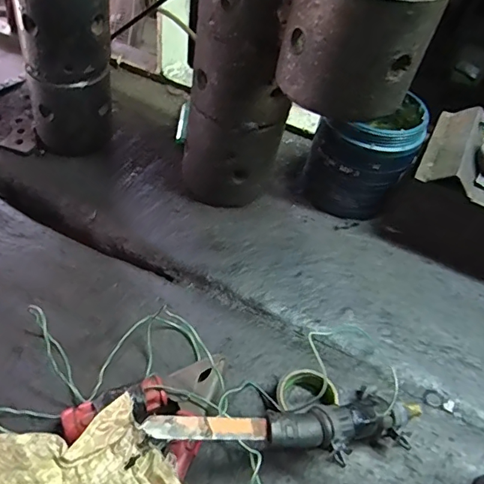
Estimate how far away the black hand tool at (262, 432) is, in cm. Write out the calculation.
Opposite edges: (153, 441), (411, 409)
Real size across the view ≈ 15.6 cm
Size in the image = √((411 - 153)² + (441 - 409)²) = 260 px
Focal length ≈ 460 px
Distance = focal length · real size / size in the image = 460 · 15.6 / 260 = 27.6 cm
